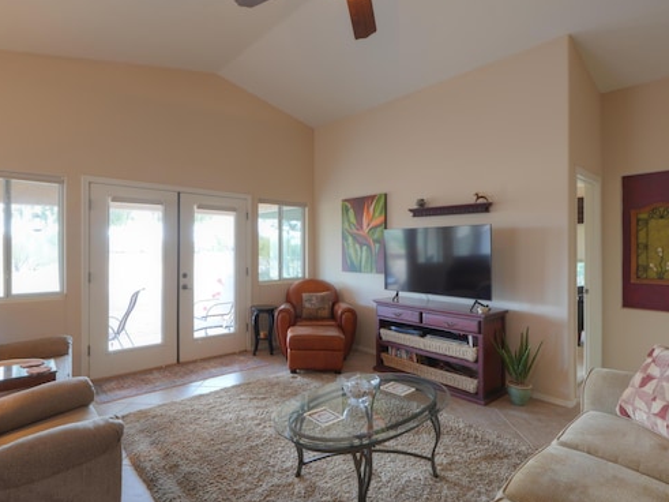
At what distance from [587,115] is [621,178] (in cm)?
73

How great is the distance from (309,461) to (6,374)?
6.06 feet

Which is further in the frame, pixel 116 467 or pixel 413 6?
pixel 413 6

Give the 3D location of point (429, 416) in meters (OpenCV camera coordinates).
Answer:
(0.51, 0.90, 2.06)

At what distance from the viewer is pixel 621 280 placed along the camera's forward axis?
379cm

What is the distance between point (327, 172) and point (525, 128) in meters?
2.59

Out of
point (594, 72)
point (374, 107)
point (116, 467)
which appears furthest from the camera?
point (374, 107)

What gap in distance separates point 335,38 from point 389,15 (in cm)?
58

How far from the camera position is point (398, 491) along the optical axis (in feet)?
6.60

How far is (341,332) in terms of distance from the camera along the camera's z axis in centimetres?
411

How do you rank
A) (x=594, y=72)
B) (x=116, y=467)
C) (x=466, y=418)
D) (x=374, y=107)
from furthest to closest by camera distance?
(x=374, y=107) > (x=594, y=72) > (x=466, y=418) > (x=116, y=467)

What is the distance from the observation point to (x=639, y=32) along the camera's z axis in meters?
3.05

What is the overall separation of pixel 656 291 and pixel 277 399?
11.7 ft

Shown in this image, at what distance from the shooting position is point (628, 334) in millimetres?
3769

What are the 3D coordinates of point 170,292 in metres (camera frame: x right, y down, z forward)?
(-1.88, 0.47, 4.16)

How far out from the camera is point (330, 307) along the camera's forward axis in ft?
15.2

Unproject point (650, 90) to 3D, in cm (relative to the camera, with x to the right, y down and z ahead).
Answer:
(286, -146, 361)

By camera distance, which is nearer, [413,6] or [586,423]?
[586,423]

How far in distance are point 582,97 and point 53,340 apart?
15.9 ft

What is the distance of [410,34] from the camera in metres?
3.48

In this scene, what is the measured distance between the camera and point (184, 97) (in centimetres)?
427

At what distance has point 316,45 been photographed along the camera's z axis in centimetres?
377

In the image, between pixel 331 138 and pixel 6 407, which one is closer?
pixel 6 407
